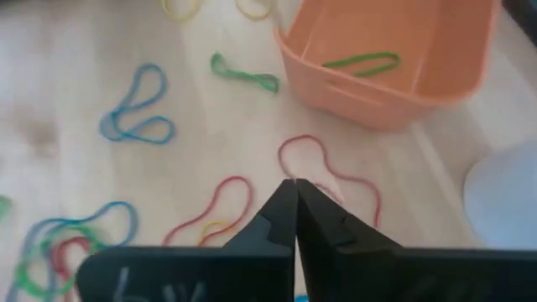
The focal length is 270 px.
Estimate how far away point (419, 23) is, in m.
0.282
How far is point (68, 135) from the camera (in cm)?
26.3
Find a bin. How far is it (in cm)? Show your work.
Pixel: (369, 92)
Opposite edges: (284, 65), (484, 65)
Apparent size = 484 - 284 = 200 px
Physical size ≈ 13.2 cm
Distance from the camera = focal length · physical size / apparent size = 270 · 13.2 / 200 = 17.8 cm
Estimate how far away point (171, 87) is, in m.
0.275
